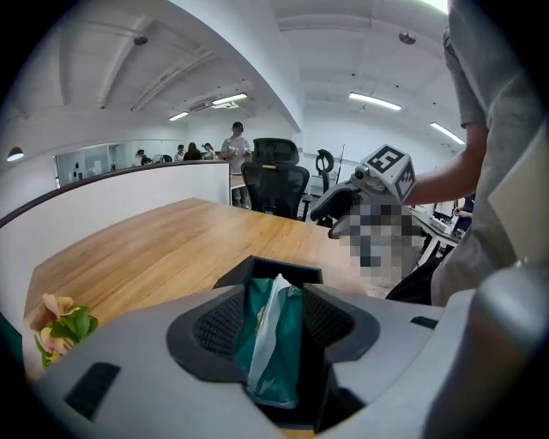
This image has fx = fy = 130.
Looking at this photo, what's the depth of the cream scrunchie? I can't find the cream scrunchie in this picture.
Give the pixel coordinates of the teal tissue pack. (273, 339)
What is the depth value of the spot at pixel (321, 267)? The camera is 13 in from the spot at pixel (321, 267).
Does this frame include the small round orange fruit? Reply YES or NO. NO
